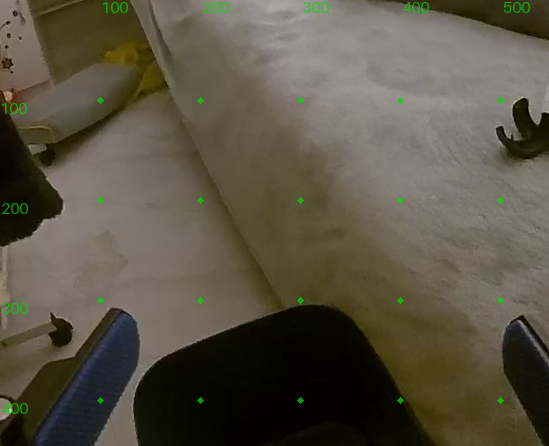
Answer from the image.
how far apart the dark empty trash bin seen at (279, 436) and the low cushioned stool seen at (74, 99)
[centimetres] Going straight from the dark empty trash bin seen at (279, 436) to the low cushioned stool seen at (74, 99) covers 111.3 centimeters.
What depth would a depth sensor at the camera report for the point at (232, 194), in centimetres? Measured from the camera, the point at (232, 194) is 75.1 centimeters away.
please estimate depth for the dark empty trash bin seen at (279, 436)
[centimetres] By my estimate, the dark empty trash bin seen at (279, 436) is 55.5 centimeters from the camera.
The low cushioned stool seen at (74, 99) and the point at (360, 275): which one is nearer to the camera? From the camera's viewpoint, the closer of the low cushioned stool seen at (74, 99) and the point at (360, 275) is the point at (360, 275).
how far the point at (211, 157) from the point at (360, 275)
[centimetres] In the real scene, the point at (211, 157) and the point at (360, 275) are separated by 53.4 centimeters, point to point.
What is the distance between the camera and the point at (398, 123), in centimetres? The point at (398, 123) has a depth from the camera of 36.7 centimeters.
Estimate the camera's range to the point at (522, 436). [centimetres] The point at (522, 436) appears at a camera distance of 20.6 centimeters.
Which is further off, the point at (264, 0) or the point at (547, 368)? Checking the point at (264, 0) against the point at (547, 368), the farther from the camera turns out to be the point at (264, 0).
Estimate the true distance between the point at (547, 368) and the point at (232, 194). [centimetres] The point at (547, 368) and the point at (232, 194) are 68.7 centimeters apart.
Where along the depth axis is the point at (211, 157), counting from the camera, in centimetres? From where the picture was taken, the point at (211, 157) is about 82.4 centimeters away.
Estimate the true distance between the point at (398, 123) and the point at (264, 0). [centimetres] In the real scene, the point at (398, 123) and the point at (264, 0) are separated by 41.7 centimeters, point to point.
